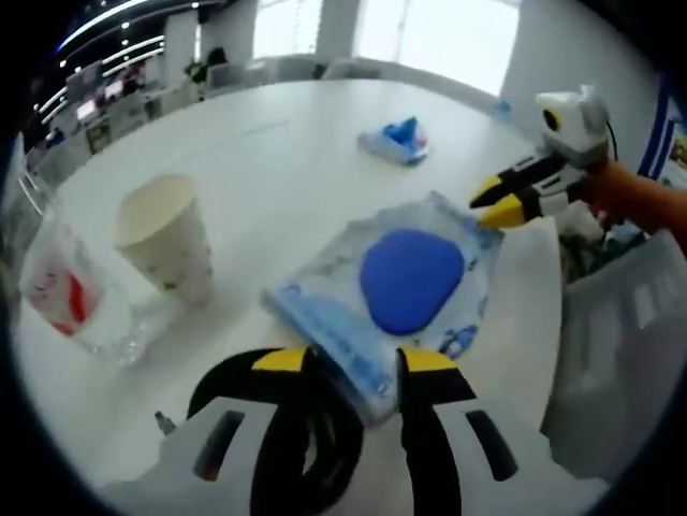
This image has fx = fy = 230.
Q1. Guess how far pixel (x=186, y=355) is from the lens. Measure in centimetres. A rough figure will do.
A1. About 11 cm.

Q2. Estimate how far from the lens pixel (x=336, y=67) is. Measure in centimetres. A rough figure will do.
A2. About 103 cm from the camera.

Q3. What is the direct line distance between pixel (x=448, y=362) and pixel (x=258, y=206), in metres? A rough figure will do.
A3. Close to 0.22 m.

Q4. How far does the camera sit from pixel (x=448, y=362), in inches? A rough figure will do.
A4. It's 3 in away.

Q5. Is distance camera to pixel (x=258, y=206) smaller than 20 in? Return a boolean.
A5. True

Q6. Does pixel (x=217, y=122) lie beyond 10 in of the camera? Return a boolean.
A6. True

